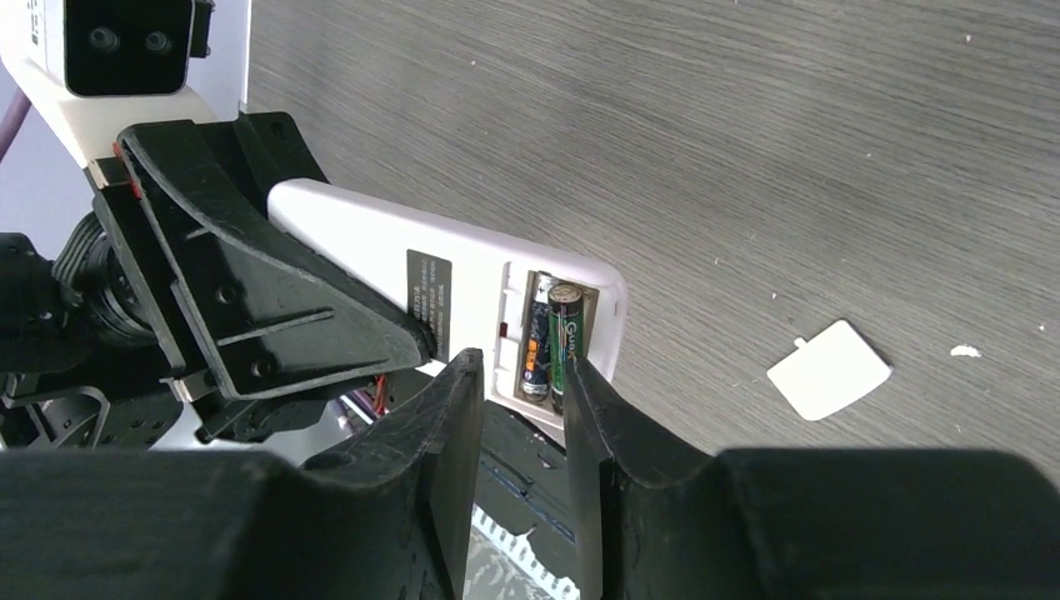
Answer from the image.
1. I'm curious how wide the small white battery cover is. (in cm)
4.9
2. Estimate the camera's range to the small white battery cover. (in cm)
27.1
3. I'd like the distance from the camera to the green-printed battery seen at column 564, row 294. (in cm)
15.2
